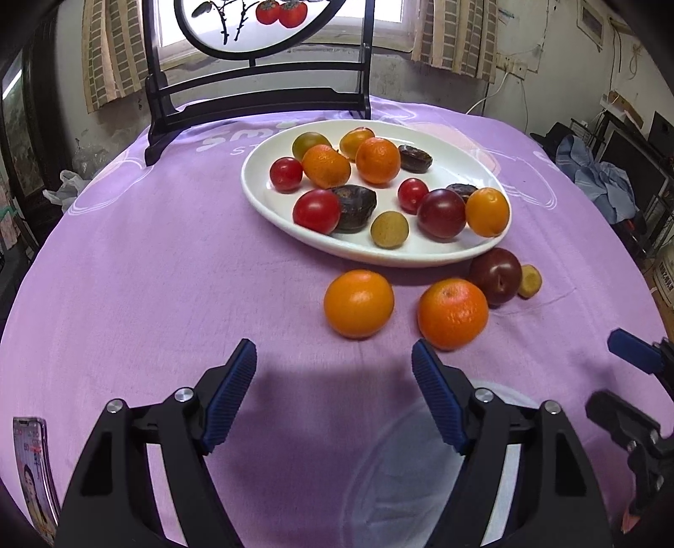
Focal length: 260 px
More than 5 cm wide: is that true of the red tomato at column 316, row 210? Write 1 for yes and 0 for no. 0
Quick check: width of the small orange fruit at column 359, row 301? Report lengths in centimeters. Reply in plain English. Roughly 3.8 cm.
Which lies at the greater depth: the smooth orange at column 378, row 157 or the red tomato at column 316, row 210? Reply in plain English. That would be the smooth orange.
